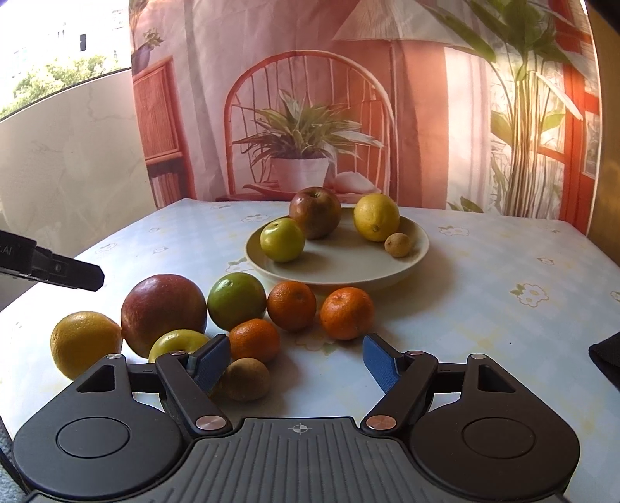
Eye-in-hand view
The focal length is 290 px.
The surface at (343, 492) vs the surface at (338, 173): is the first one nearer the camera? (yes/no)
yes
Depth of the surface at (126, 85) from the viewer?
The picture puts the surface at (126, 85) at a depth of 0.758 m.
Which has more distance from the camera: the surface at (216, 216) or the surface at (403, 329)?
Between the surface at (403, 329) and the surface at (216, 216), the more distant from the lens is the surface at (216, 216).
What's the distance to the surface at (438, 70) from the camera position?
The camera sees the surface at (438, 70) at a depth of 0.409 m.
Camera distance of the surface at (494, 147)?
In camera coordinates, the surface at (494, 147) has a depth of 0.444 m.
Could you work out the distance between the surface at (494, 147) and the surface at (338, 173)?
A string stretched from the surface at (494, 147) to the surface at (338, 173) would measure 0.345 m.
